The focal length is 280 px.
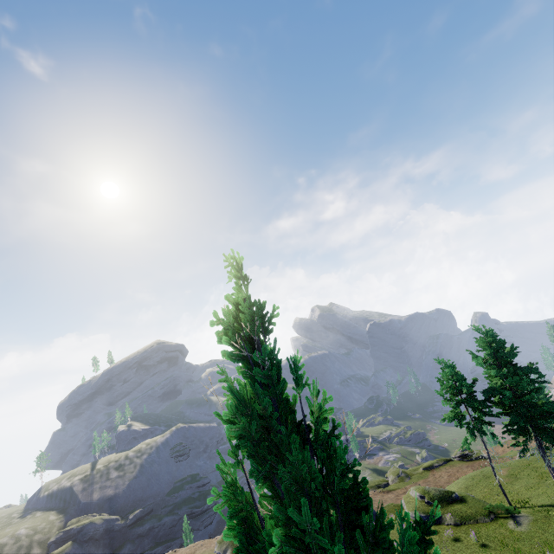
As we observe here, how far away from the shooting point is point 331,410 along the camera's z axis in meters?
2.66

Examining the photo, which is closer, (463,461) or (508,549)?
(508,549)

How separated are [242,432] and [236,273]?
159 cm

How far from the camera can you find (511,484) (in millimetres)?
27047

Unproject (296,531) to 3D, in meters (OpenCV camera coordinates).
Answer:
(0.12, 1.61, 1.75)

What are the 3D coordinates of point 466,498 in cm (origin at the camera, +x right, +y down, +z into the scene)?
(1622, 1896, 2375)

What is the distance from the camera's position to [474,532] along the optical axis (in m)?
20.2

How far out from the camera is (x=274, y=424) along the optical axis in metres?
2.31

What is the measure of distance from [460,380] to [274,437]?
29299 mm

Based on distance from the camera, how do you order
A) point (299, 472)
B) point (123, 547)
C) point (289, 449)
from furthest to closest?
point (123, 547)
point (289, 449)
point (299, 472)

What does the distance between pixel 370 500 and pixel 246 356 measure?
4.86 ft

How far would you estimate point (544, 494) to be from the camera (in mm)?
23203

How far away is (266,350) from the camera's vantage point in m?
2.52

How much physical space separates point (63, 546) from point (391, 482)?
79657mm

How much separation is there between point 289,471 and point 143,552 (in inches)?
4328

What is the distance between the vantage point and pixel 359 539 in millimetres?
1922

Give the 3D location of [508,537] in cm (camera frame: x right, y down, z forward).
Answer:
(1610, 1809, 1927)

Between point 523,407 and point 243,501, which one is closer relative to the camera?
point 243,501

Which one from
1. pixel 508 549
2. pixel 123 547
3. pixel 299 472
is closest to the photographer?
pixel 299 472

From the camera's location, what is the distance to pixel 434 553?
1.98 metres

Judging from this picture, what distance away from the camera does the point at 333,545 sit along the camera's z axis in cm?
181

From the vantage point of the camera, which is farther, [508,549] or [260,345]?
[508,549]

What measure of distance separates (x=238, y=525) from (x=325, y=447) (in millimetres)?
853
